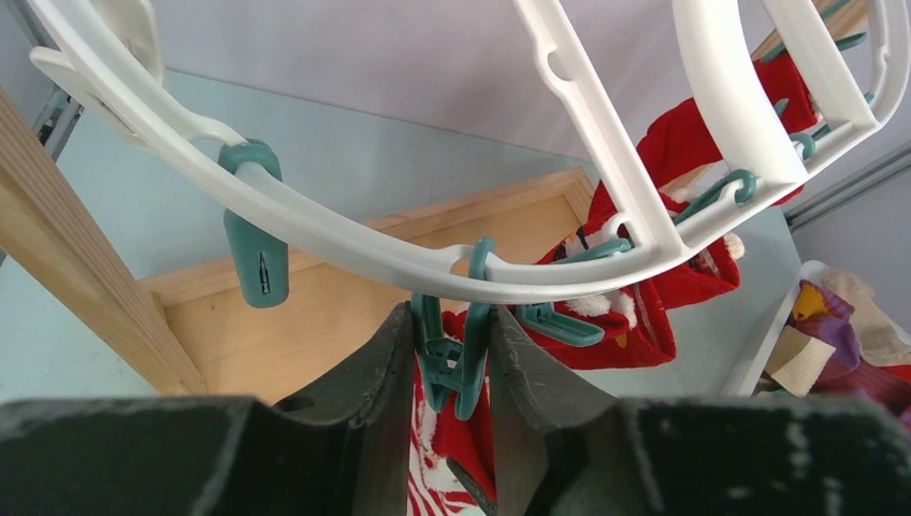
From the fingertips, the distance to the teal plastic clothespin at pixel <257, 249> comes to 0.062 m.
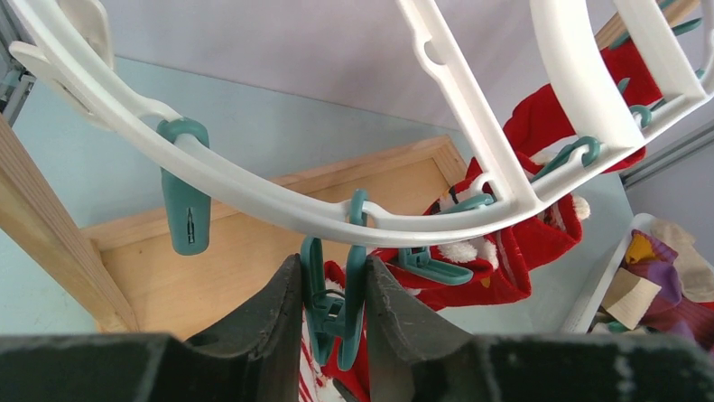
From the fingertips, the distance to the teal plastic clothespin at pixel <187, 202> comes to 0.059 m.
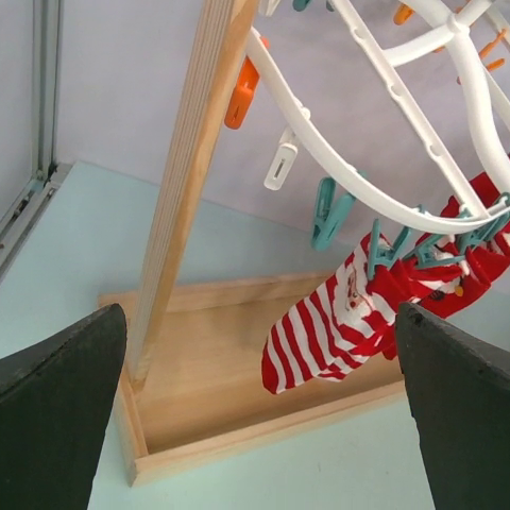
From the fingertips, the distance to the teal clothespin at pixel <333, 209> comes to 0.222 m.
